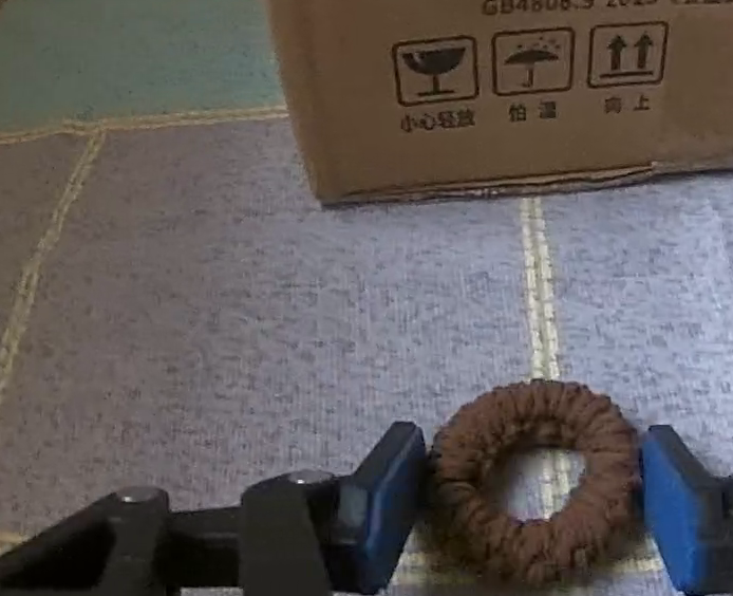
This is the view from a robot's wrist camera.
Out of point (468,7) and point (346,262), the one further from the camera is point (346,262).
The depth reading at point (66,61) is 30 centimeters.
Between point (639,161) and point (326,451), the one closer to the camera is point (326,451).
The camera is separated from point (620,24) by 17 centimeters.
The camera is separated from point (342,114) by 20 centimeters.
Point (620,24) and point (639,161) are 5 centimeters apart.
